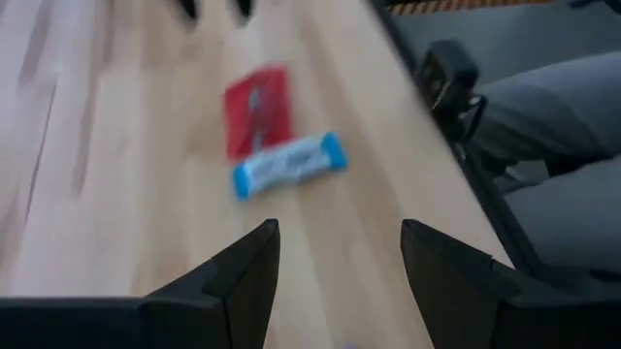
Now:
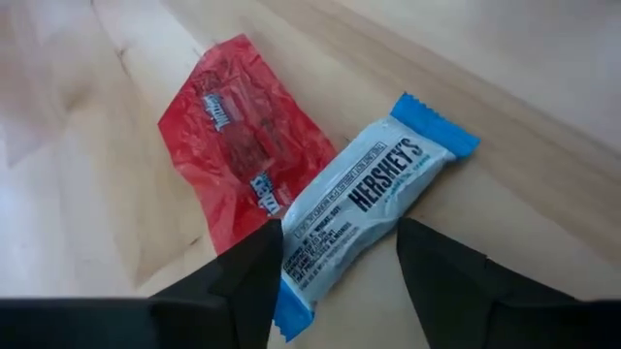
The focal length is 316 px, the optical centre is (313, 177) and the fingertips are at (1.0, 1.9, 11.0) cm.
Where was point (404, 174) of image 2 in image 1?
[309, 161]
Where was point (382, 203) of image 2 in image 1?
[295, 169]
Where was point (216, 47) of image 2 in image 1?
[267, 69]
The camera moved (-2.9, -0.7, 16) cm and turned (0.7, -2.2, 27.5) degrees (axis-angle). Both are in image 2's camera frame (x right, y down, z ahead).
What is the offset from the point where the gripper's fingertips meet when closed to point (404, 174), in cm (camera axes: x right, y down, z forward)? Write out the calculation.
Match in image 1: (309, 161)
Lens distortion: small
Without the rotation = (309, 161) rotated by (-0.7, 2.2, -27.5) degrees = (315, 166)
Shift in x = 315 - 404 = -89 px
Pixels from centre = 315 - 313 = 2 px
Depth = (focal length * move right - pixels from centre * move ahead) / shift = (316 * (-2.9) - 2 * 16) / (-89) = (-916.4 - 32) / (-89) = -948.4 / (-89) = 10.7 cm
Right of the camera = (x - centre x) * depth / focal length = (404 - 313) * 10.7 / 316 = 3.1 cm
Down from the camera = (y - centre y) * depth / focal length = (174 - 177) * 10.7 / 316 = -0.1 cm
From the fingertips = (right, down, depth) - fingertips = (3.1, -0.1, 10.7) - (1.0, 1.9, 11.0) = (2.1, -2.0, -0.3) cm
If I closed now, would that point be between the fingertips? no
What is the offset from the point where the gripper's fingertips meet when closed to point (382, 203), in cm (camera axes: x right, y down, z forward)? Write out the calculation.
Match in image 1: (295, 169)
Lens distortion: small
Without the rotation = (295, 169) rotated by (-0.7, 2.2, -27.5) degrees = (306, 179)
Shift in x = 306 - 382 = -76 px
Pixels from centre = 306 - 313 = -7 px
Depth = (focal length * move right - pixels from centre * move ahead) / shift = (316 * (-2.9) - (-7) * 16) / (-76) = (-916.4 - (-112)) / (-76) = -804.4 / (-76) = 10.6 cm
Right of the camera = (x - centre x) * depth / focal length = (382 - 313) * 10.6 / 316 = 2.3 cm
Down from the camera = (y - centre y) * depth / focal length = (203 - 177) * 10.6 / 316 = 0.9 cm
From the fingertips = (right, down, depth) - fingertips = (2.3, 0.9, 10.6) - (1.0, 1.9, 11.0) = (1.3, -1.0, -0.4) cm
If I closed now, would that point be between the fingertips? maybe
